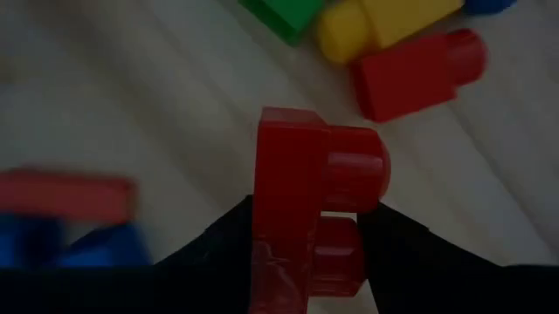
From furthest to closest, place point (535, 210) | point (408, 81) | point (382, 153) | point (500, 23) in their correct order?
1. point (535, 210)
2. point (500, 23)
3. point (408, 81)
4. point (382, 153)

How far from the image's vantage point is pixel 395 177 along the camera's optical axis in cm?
17.4

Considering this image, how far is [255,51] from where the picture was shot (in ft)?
0.522

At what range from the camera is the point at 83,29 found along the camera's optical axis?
159 mm

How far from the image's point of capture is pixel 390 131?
0.549 feet

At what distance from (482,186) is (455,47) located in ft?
0.306

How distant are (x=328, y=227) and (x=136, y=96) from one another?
142 mm

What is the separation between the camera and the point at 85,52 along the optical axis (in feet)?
0.532

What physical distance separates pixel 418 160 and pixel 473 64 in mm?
61

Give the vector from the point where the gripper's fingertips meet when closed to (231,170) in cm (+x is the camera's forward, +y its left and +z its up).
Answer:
(6.8, 4.2, 1.1)

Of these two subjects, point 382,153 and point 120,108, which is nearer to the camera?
point 382,153

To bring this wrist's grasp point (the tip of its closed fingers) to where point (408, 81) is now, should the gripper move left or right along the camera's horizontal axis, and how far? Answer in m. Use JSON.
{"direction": "right", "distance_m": 0.047}

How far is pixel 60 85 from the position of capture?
16.7 centimetres

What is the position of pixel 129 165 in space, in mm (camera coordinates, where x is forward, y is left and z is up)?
(178, 96, -4)

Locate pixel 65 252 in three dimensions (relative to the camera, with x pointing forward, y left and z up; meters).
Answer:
(0.163, 0.126, -0.054)

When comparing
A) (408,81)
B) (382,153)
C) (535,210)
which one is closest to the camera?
(382,153)

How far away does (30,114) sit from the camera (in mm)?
172

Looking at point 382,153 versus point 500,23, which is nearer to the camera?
point 382,153

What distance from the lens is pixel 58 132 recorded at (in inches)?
6.87

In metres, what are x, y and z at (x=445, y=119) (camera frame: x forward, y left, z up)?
(0.165, -0.095, 0.023)

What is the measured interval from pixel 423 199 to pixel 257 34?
140mm

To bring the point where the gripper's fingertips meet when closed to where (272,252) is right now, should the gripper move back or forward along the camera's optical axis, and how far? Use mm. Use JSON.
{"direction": "back", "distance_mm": 32}

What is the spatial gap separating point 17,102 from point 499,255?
31.9 cm

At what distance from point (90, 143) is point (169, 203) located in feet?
0.199

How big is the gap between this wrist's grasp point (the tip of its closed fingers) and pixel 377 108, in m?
0.060

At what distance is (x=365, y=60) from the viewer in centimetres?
12.9
